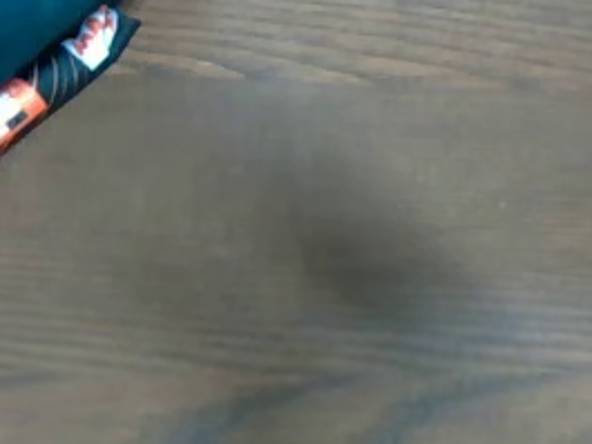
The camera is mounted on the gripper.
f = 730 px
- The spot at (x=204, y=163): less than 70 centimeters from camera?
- yes
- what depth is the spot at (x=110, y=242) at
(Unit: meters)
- 0.394 meters
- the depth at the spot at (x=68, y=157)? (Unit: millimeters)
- 420 millimeters
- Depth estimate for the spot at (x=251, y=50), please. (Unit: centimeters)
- 45.4 centimeters
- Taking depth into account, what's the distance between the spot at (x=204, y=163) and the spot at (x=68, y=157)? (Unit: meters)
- 0.073 meters
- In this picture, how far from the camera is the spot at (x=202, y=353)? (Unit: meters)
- 0.365 meters
